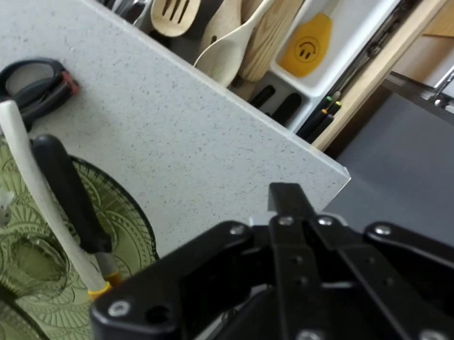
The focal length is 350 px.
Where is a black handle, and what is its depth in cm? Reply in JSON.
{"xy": [54, 161], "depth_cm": 32.2}
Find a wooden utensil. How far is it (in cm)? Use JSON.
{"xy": [224, 22], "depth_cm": 46.6}
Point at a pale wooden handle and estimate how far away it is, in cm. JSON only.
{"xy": [273, 27], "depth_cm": 47.0}
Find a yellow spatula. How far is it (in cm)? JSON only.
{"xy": [310, 37], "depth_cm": 50.5}
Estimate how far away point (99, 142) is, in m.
0.46
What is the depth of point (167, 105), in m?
0.43
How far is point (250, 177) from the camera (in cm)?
45.4
